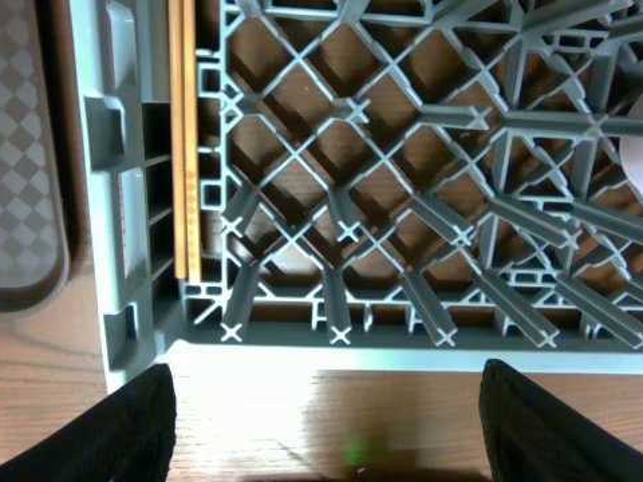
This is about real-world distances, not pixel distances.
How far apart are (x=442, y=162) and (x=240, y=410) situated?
0.768ft

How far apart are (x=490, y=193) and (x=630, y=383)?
20.7 cm

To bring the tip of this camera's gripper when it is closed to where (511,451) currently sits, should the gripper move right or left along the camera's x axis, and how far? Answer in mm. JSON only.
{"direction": "right", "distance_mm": 35}

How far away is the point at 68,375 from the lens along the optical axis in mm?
318

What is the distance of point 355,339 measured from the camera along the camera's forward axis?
0.296 metres

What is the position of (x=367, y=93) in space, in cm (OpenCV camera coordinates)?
(2.8, -9.0, 26.4)

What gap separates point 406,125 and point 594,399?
0.870 feet

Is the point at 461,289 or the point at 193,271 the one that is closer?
the point at 193,271

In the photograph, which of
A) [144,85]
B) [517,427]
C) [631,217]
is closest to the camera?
[517,427]

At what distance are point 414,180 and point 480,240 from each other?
0.202 feet

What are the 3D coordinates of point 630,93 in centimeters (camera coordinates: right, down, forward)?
(18.9, -9.1, 26.1)

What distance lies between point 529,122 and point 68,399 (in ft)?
1.199

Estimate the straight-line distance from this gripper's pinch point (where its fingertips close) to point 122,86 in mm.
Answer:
168

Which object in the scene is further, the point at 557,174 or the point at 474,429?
the point at 474,429

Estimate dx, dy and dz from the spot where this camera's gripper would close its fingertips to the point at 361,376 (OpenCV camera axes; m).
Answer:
(0.029, 0.068, 0.232)

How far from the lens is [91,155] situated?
0.177 metres

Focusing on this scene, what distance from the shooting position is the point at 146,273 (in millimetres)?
231

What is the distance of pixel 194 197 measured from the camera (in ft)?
0.851

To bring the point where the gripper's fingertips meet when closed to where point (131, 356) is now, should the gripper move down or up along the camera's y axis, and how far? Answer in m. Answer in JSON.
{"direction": "down", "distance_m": 0.023}

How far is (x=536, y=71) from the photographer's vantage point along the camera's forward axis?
261 mm

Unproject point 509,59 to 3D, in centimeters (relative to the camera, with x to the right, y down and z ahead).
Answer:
(11.2, -10.8, 25.6)

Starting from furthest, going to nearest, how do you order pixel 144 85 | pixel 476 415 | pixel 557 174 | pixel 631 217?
pixel 476 415, pixel 557 174, pixel 631 217, pixel 144 85

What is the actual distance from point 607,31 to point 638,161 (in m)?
0.077

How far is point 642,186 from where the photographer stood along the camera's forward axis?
0.262 m

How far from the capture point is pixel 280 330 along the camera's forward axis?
0.302 m

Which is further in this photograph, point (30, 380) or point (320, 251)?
point (30, 380)

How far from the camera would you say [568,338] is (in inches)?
11.99
